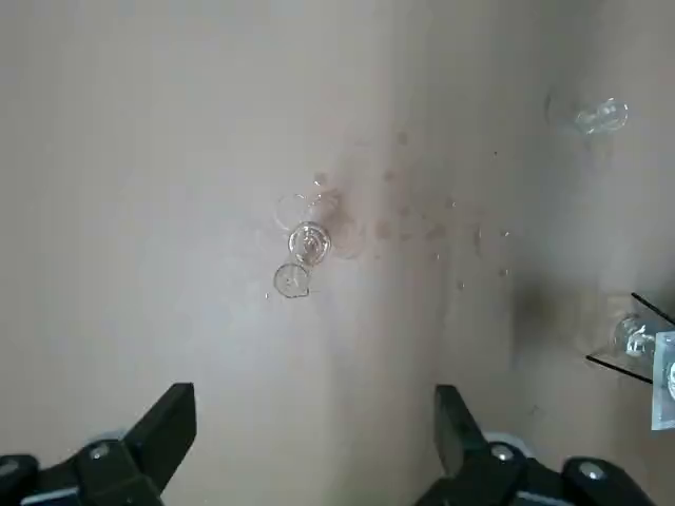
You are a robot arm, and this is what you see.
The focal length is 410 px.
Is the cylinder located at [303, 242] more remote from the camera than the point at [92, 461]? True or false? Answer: True
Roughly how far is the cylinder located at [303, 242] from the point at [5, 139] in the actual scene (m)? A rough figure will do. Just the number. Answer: 0.43
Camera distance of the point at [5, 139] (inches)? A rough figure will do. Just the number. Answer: 22
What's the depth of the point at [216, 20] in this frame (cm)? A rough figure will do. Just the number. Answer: 53
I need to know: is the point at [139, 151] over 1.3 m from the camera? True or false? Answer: False
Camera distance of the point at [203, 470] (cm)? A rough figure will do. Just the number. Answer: 64
